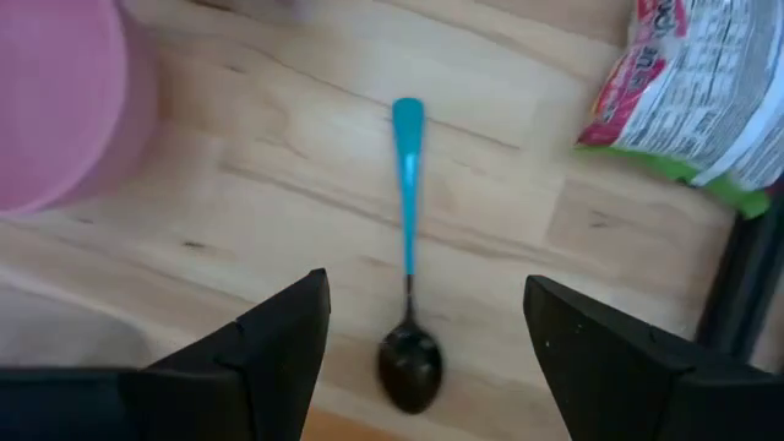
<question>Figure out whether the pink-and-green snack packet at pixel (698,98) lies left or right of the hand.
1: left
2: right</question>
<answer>2</answer>
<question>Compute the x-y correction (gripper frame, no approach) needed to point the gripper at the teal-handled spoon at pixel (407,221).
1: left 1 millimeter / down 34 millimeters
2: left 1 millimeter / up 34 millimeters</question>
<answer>1</answer>
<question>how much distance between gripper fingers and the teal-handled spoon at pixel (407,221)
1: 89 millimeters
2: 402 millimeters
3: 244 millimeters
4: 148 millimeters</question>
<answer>4</answer>
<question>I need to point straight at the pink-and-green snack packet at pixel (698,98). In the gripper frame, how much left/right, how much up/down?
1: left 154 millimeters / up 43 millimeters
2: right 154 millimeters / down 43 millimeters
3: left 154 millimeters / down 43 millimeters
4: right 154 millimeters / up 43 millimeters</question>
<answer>4</answer>
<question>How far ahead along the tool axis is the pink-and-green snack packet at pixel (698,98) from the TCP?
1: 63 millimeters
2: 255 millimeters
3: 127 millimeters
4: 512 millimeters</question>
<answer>3</answer>
